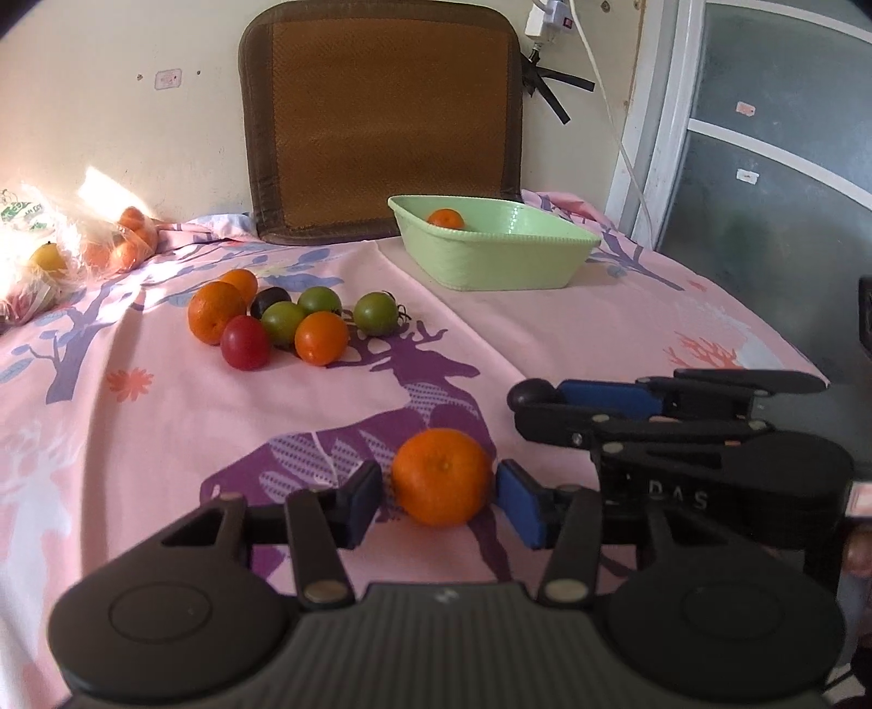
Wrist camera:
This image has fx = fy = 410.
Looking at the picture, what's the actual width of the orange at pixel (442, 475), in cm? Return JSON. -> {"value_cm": 4}
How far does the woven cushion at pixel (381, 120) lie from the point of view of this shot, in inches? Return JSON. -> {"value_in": 17}
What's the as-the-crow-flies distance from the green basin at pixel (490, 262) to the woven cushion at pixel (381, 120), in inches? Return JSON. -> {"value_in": 12}
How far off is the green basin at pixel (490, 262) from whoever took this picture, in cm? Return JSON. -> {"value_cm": 31}
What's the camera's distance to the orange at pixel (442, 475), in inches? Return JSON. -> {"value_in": 5}
